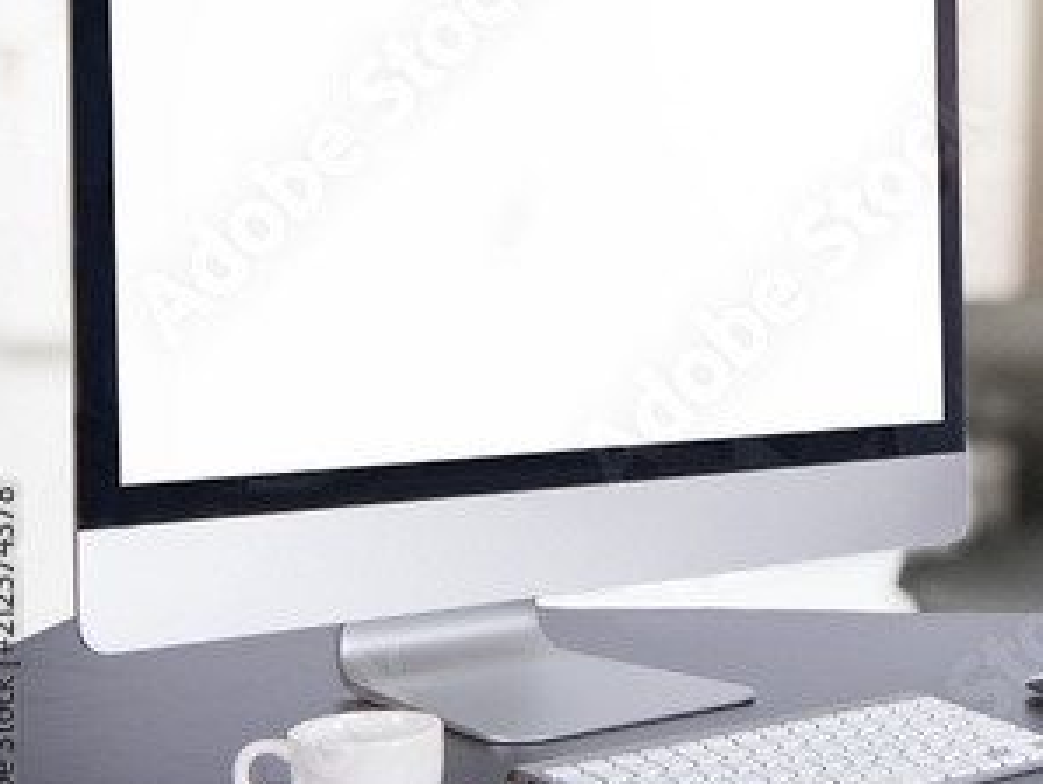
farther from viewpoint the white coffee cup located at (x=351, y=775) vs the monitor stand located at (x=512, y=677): The monitor stand
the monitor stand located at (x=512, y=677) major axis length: 0.22 m
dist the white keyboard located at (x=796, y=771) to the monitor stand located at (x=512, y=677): 0.24 m
